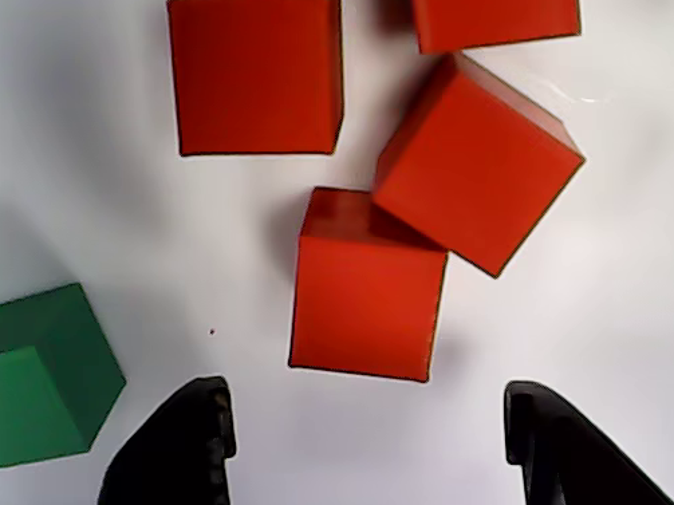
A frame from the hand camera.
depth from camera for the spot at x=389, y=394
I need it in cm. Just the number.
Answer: 13.6
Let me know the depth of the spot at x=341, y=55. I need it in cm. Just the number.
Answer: 11.0
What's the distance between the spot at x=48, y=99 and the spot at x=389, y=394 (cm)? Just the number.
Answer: 8.5
